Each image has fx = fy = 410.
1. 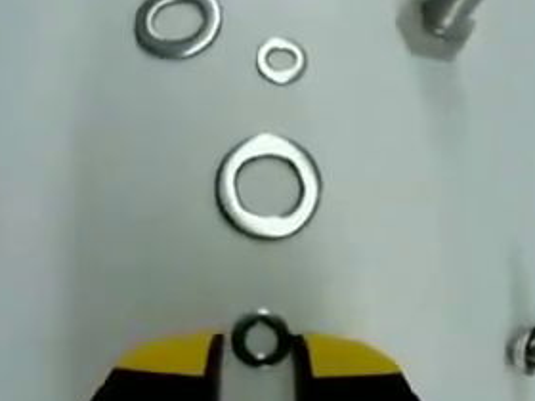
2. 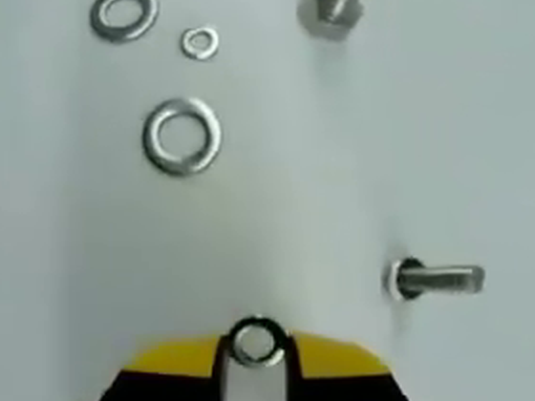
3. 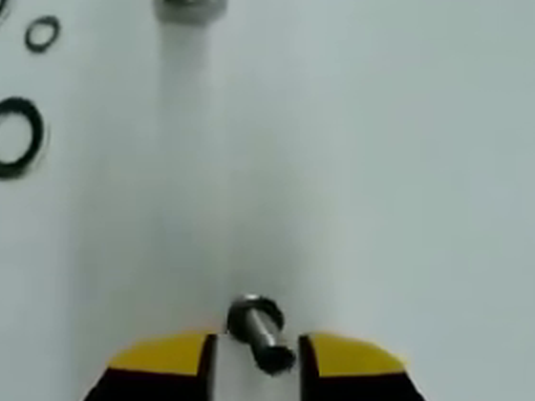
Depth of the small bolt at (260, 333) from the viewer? Close to 13.4 cm.
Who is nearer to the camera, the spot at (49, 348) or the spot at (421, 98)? The spot at (49, 348) is closer to the camera.
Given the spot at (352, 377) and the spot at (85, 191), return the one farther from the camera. The spot at (85, 191), I'd say.
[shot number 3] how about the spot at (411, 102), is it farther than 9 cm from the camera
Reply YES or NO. YES
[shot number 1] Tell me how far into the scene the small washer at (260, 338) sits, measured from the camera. It's 12.6 cm away.
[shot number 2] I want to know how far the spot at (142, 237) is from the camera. Its depth is about 16.7 cm.
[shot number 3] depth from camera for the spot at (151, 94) Its depth is about 15.3 cm.
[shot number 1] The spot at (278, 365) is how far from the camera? Depth: 12.4 cm.
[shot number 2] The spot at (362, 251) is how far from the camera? Looks like 17.7 cm.
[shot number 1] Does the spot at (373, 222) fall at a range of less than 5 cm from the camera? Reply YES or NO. NO
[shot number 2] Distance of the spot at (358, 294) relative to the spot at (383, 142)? Roughly 7.2 cm in a straight line.
